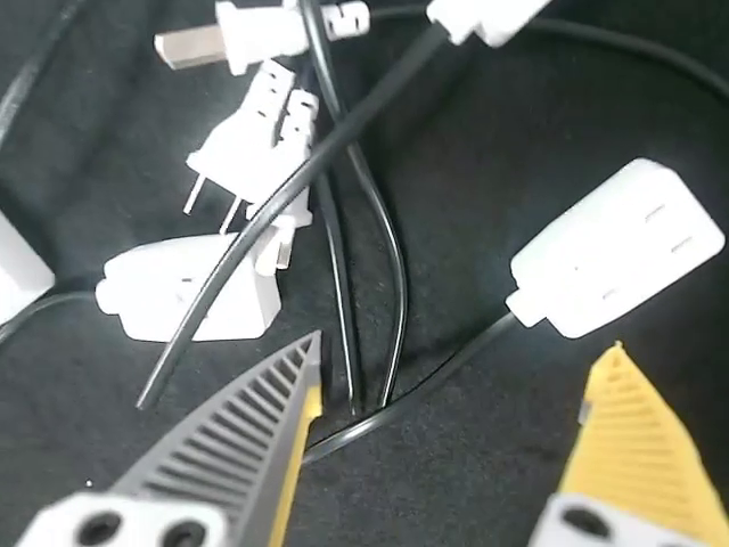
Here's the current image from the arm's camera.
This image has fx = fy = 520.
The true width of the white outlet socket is 3.3 centimeters.
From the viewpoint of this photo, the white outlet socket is 14.3 centimeters away.
